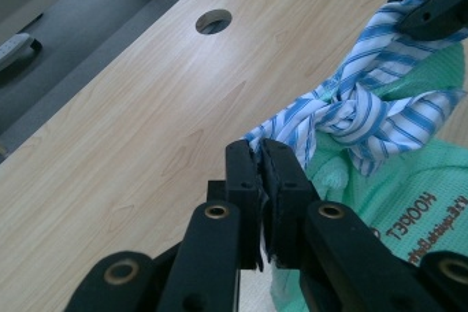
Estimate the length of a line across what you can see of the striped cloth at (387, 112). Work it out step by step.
True size ≈ 4.8 cm
Opposite edges: (342, 64), (419, 146)
Size in the image = √((419 − 342)² + (146 − 64)²) = 112 px
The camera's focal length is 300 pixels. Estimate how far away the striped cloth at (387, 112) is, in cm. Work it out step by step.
Depth = focal length × true size ÷ size in the image = 300 × 4.8 ÷ 112 = 12.9 cm
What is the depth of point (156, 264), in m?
0.061
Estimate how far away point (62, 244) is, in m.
0.274
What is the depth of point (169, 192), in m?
0.274
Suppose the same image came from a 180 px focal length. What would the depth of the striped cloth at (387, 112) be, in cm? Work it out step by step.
Depth = focal length × true size ÷ size in the image = 180 × 4.8 ÷ 112 = 7.7 cm
